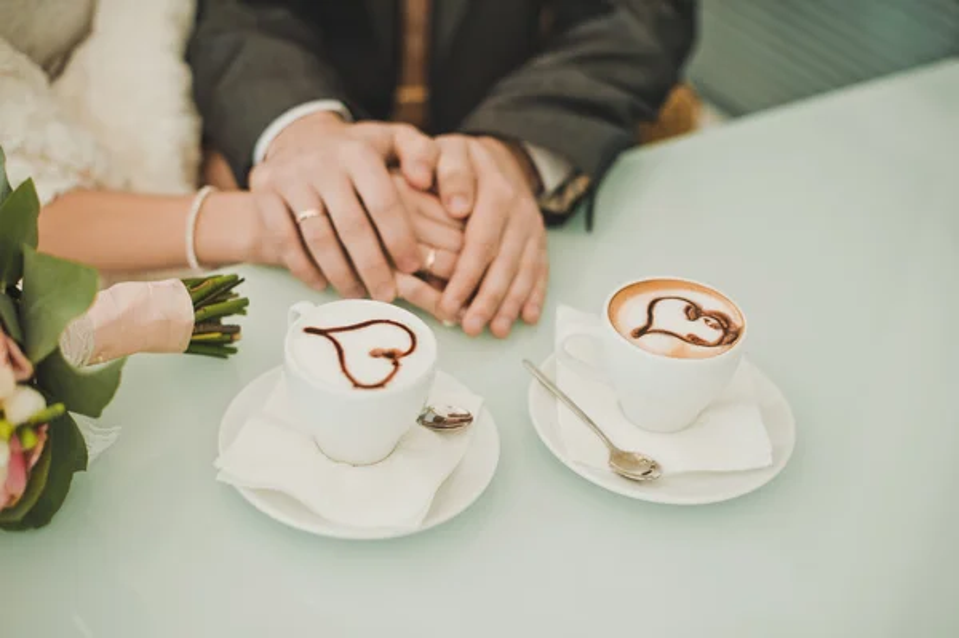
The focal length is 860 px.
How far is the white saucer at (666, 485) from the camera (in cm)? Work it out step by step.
Edge pixels: (540, 440), (795, 420)
Physical span across the view ≈ 19.0 cm
Apparent span = √((795 − 540)² + (440 − 420)²) = 256 px
Distance = focal length × physical span ÷ apparent span = 860 × 19.0 ÷ 256 = 63.8 cm
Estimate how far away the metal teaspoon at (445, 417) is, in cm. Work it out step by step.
Edge pixels: (417, 419), (474, 420)
Physical span across the view ≈ 4.2 cm
Apparent span = √((474 − 417)² + (420 − 419)²) = 57 px
Distance = focal length × physical span ÷ apparent span = 860 × 4.2 ÷ 57 = 63.4 cm
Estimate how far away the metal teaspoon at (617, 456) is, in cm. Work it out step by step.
Edge pixels: (522, 363), (661, 474)
Physical span across the view ≈ 13.1 cm
Apparent span = √((661 − 522)² + (474 − 363)²) = 178 px
Distance = focal length × physical span ÷ apparent span = 860 × 13.1 ÷ 178 = 63.3 cm
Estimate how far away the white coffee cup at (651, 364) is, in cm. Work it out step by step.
Edge pixels: (612, 293), (717, 398)
Physical span across the view ≈ 11.1 cm
Apparent span = √((717 − 612)² + (398 − 293)²) = 148 px
Distance = focal length × physical span ÷ apparent span = 860 × 11.1 ÷ 148 = 64.5 cm
